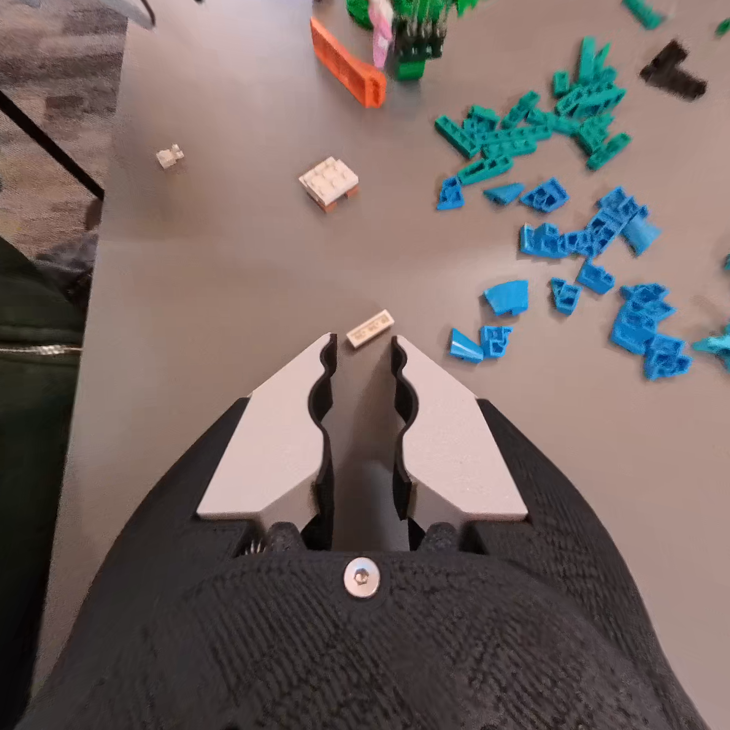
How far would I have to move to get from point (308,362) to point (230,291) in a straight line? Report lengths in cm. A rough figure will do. 8
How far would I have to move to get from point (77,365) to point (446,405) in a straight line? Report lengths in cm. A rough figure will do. 19
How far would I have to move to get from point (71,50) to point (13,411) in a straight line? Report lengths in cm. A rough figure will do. 183
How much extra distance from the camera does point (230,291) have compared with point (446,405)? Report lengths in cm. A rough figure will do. 7
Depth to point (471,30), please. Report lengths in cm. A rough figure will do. 21
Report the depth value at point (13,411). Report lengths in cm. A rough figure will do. 13
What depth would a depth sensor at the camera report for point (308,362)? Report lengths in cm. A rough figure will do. 11
